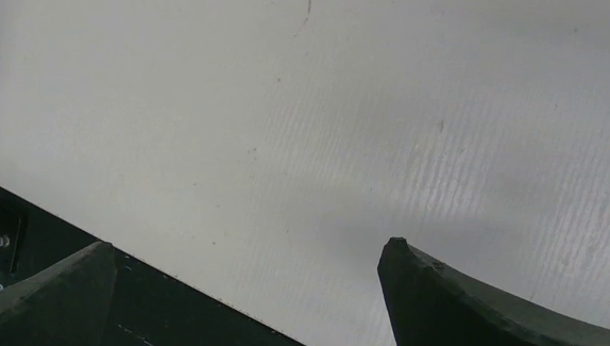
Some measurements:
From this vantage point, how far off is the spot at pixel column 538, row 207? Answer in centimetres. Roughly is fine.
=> Around 27 cm.
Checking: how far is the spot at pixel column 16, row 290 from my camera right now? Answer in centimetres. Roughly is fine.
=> Its depth is about 9 cm.
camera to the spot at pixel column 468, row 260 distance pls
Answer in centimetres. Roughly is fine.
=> Its depth is about 28 cm.
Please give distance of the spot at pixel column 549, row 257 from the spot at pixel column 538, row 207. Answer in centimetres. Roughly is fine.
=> I get 3 cm.
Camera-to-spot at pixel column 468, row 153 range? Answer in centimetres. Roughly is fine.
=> Depth: 29 cm.
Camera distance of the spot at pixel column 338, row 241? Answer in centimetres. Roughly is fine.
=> Depth: 31 cm.
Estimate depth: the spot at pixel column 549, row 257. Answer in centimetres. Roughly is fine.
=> About 27 cm from the camera.
